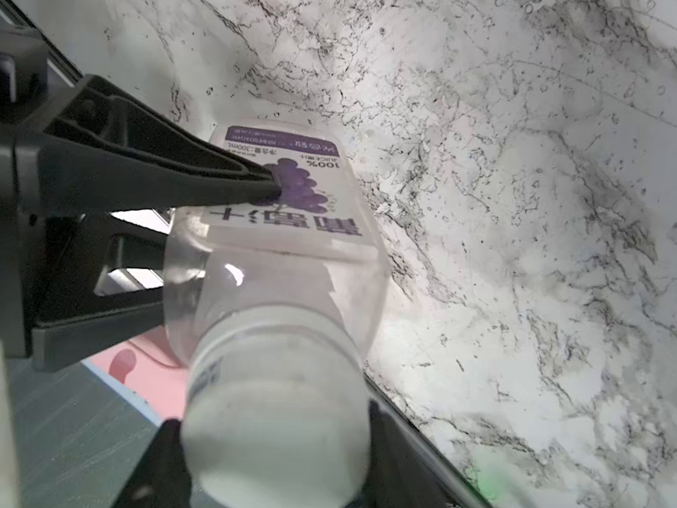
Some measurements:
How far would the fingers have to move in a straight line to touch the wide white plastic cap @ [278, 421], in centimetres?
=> Looks like 2.0 centimetres.
